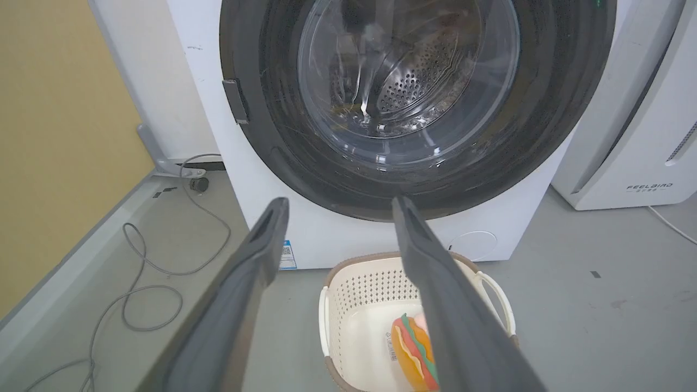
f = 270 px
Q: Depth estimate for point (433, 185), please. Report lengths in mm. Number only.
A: 446
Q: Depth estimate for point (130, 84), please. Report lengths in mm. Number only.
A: 883
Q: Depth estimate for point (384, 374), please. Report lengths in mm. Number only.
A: 490
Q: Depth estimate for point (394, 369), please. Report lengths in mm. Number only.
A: 492
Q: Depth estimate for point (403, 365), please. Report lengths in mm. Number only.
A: 457
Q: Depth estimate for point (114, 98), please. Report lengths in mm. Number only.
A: 825
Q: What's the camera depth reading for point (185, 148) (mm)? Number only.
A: 1048
